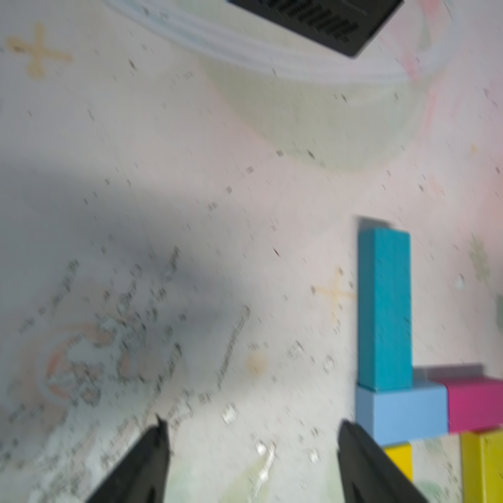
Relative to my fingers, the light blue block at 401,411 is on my right.
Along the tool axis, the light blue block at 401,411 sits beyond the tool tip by 4.6 centimeters.
